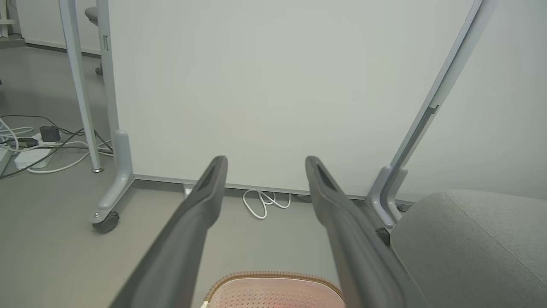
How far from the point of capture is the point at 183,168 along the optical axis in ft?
2.390

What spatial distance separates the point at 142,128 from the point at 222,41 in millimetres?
365

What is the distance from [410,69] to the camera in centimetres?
63.5

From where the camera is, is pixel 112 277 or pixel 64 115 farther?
pixel 64 115

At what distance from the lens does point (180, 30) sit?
1.726 ft

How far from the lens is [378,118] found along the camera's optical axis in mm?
710

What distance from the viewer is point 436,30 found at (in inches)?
23.00

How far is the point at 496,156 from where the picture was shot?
0.842m

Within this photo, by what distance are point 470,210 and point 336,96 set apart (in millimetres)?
445

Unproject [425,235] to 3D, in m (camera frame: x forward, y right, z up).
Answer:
(0.518, 0.385, -0.223)

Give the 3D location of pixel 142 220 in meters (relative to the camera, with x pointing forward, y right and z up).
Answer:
(0.658, -0.420, -0.235)

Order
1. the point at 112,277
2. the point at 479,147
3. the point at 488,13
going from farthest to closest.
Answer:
the point at 479,147, the point at 488,13, the point at 112,277

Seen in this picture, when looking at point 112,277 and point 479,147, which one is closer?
point 112,277

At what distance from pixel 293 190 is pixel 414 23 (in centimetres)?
66.2

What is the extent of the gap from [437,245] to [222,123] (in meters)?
0.656

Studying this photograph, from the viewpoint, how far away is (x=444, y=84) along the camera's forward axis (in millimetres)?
671

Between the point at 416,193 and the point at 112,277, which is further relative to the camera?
the point at 416,193

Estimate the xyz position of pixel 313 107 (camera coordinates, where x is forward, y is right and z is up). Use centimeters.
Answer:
(66.5, 12.7, 12.9)

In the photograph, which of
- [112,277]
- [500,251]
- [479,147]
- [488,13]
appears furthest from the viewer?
[479,147]

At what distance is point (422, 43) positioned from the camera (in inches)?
23.62

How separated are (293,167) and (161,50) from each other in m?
0.548

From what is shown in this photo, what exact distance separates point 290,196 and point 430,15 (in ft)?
2.533

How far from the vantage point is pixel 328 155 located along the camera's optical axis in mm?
763
